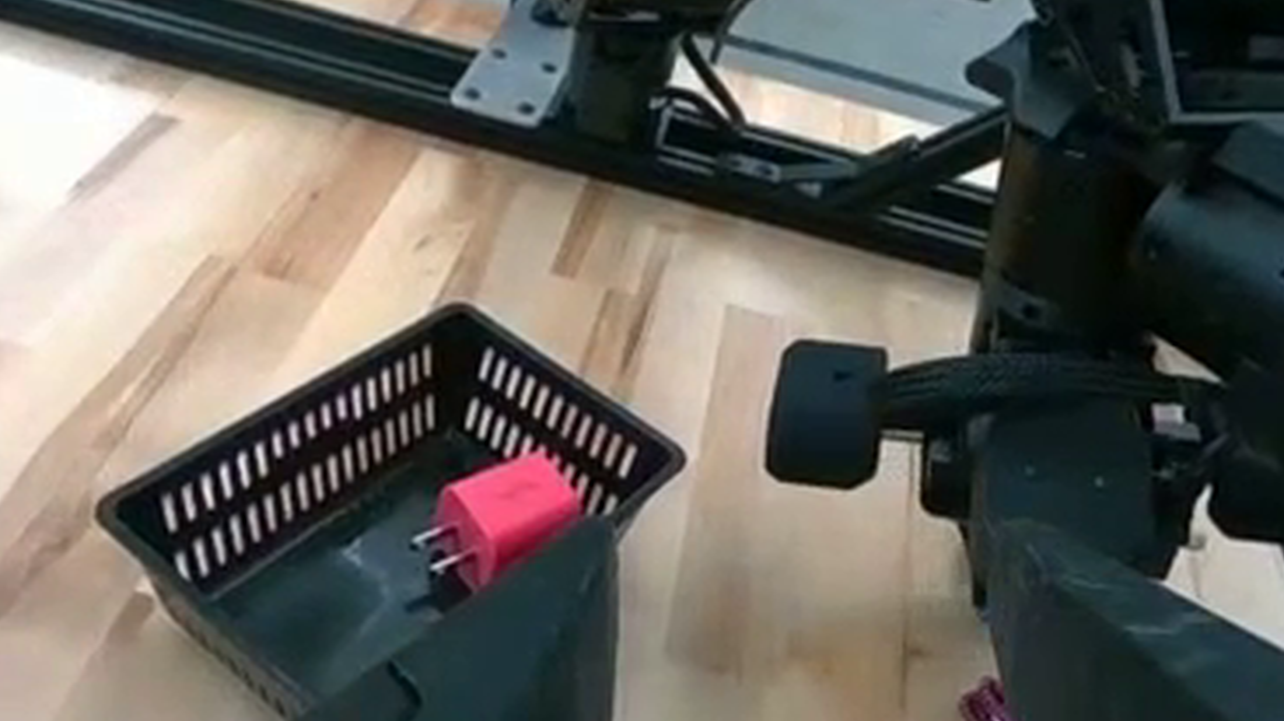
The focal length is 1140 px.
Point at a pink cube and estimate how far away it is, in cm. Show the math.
Location: (502, 516)
Opposite edges: (444, 551), (556, 473)
Apparent span = sqrt((556 - 444)**2 + (551 - 473)**2) = 136 px
True span ~ 4.7 cm
Distance = focal length * true span / apparent span = 1140 * 4.7 / 136 = 39.4 cm
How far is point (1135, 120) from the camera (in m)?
0.30
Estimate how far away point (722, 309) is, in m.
0.56
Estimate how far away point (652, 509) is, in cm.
45.0
